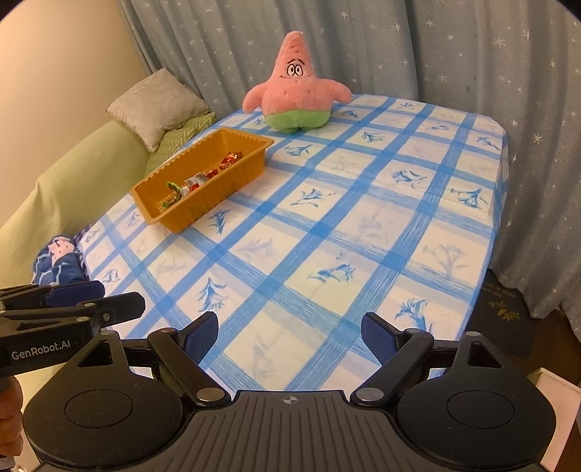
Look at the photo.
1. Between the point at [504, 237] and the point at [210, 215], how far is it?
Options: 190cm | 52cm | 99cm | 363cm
99cm
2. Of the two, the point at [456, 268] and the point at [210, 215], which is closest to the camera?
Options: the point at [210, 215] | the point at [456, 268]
the point at [456, 268]
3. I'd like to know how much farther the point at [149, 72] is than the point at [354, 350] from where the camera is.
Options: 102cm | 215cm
102cm
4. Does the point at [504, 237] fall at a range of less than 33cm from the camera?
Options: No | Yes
No
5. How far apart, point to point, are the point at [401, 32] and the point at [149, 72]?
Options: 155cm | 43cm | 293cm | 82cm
155cm
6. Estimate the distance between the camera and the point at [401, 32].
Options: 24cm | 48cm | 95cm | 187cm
48cm
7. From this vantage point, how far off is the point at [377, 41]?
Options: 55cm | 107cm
55cm
